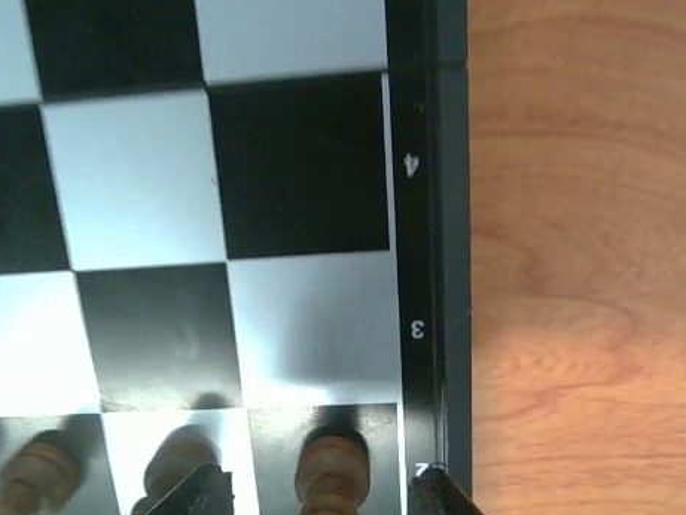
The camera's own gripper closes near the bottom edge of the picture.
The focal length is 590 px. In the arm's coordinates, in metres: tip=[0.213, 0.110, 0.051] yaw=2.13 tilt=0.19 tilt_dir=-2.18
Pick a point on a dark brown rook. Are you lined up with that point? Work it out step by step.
Dark brown rook: pixel (334, 474)
Going straight down, the gripper lands at: (336, 424)
Gap right in the picture ≈ -0.001 m
Gap up in the picture ≈ -0.007 m
Picture right, in the arm's axes = (cos(yaw), sin(yaw)) = (cos(2.13), sin(2.13)) = (-0.531, 0.848)
Picture up, in the arm's axes = (-sin(yaw), cos(yaw)) = (-0.848, -0.531)
Move = gap right × picture right + gap up × picture up = -0.001 × (-0.531, 0.848) + (-0.007) × (-0.848, -0.531) = (0.006, 0.003) m
Target = tip + move = (0.213, 0.110) + (0.006, 0.003) = (0.219, 0.113) m
Distance to move = √(0.006² + 0.003²) = 0.007 m
Lined up (within 0.02 m)? 0.007 < 0.02, so yes
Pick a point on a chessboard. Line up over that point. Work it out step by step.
Chessboard: pixel (145, 176)
Going straight down, the gripper lands at: (336, 424)
Gap right in the picture ≈ -0.037 m
Gap up in the picture ≈ 0.049 m
Picture right, in the arm's axes = (cos(yaw), sin(yaw)) = (cos(2.13), sin(2.13)) = (-0.531, 0.848)
Picture up, in the arm's axes = (-sin(yaw), cos(yaw)) = (-0.848, -0.531)
Move = gap right × picture right + gap up × picture up = -0.037 × (-0.531, 0.848) + 0.049 × (-0.848, -0.531) = (-0.022, -0.057) m
Target = tip + move = (0.213, 0.110) + (-0.022, -0.057) = (0.191, 0.053) m
Distance to move = √((-0.022)² + (-0.057)²) = 0.061 m
Lined up already (within 0.02 m)? 0.061 ≥ 0.02, so no
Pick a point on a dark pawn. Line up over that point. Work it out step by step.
Dark pawn: pixel (39, 477)
Going straight down, the gripper lands at: (336, 424)
Gap right in the picture ≈ -0.061 m
Gap up in the picture ≈ -0.011 m
Picture right, in the arm's axes = (cos(yaw), sin(yaw)) = (cos(2.13), sin(2.13)) = (-0.531, 0.848)
Picture up, in the arm's axes = (-sin(yaw), cos(yaw)) = (-0.848, -0.531)
Move = gap right × picture right + gap up × picture up = -0.061 × (-0.531, 0.848) + (-0.011) × (-0.848, -0.531) = (0.042, -0.046) m
Target = tip + move = (0.213, 0.110) + (0.042, -0.046) = (0.255, 0.064) m
Distance to move = √(0.042² + (-0.046)²) = 0.062 m
Lined up already (within 0.02 m)? 0.062 ≥ 0.02, so no
